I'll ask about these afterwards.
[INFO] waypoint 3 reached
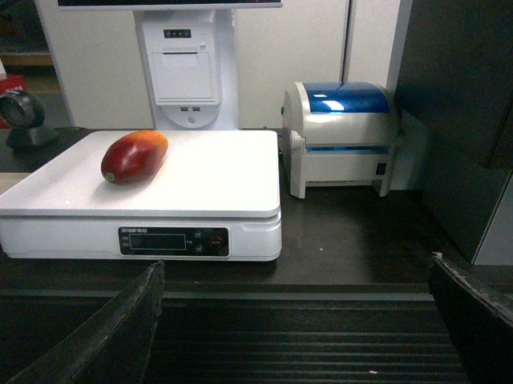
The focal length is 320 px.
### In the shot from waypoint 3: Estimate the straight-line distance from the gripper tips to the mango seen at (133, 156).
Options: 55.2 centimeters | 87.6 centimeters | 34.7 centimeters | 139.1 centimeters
34.7 centimeters

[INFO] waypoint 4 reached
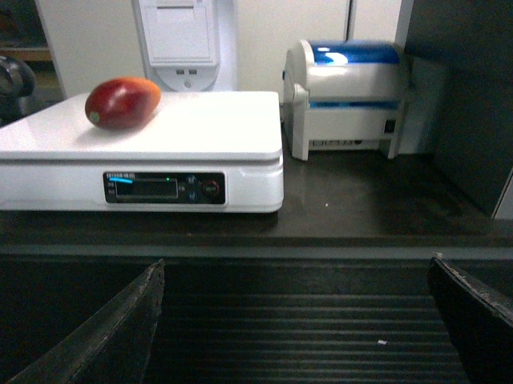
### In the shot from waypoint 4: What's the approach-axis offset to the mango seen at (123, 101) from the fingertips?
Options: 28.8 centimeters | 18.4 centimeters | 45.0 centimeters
28.8 centimeters

